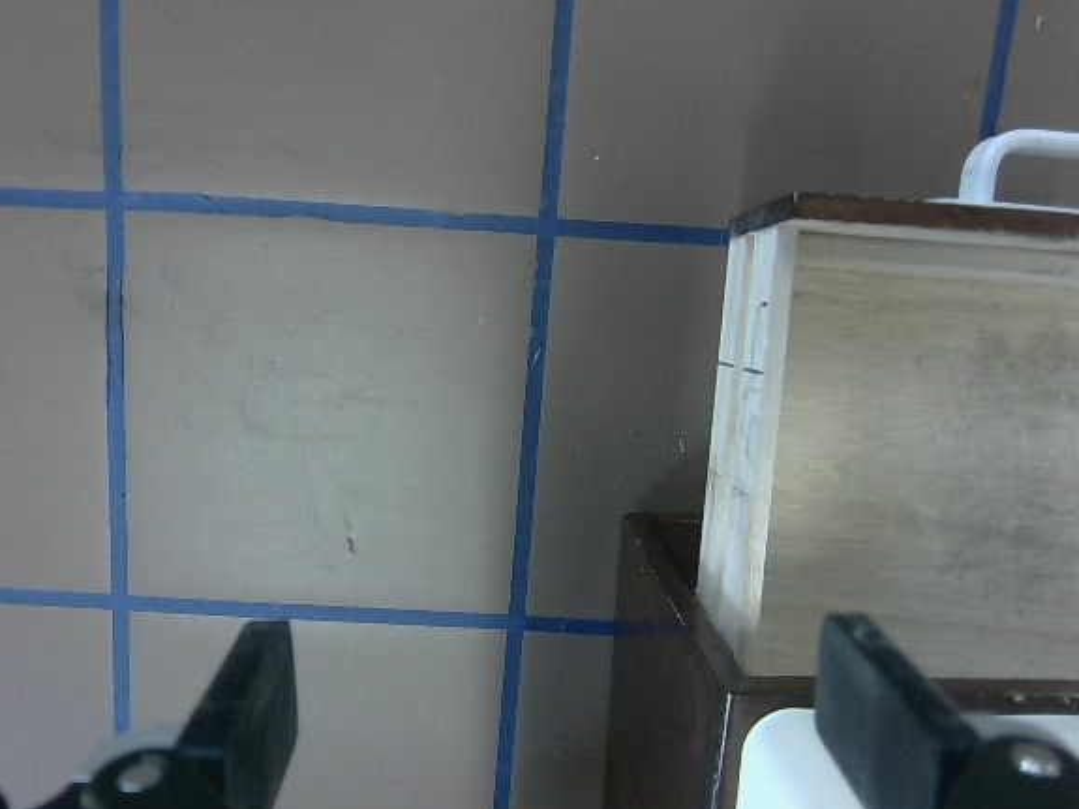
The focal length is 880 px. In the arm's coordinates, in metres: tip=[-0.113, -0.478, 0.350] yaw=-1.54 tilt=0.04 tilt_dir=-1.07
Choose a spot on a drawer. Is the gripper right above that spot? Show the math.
Drawer: at (912, 453)
Where the gripper would land: (504, 367)
Error right in the picture ≈ 0.178 m
Error up in the picture ≈ -0.026 m
Picture right, in the arm's axes = (cos(yaw), sin(yaw)) = (cos(-1.54), sin(-1.54)) = (0.031, -1.000)
Picture up, in the arm's axes = (-sin(yaw), cos(yaw)) = (1.000, 0.031)
Move = error right * picture right + error up * picture up = 0.178 * (0.031, -1.000) + (-0.026) * (1.000, 0.031) = (-0.020, -0.179) m
Target = tip + move = (-0.113, -0.478) + (-0.020, -0.179) = (-0.133, -0.657) m
Length of the move = sqrt((-0.020)^2 + (-0.179)^2) = 0.180 m
Lined up (within 0.02 m)? 0.180 >= 0.02, so no
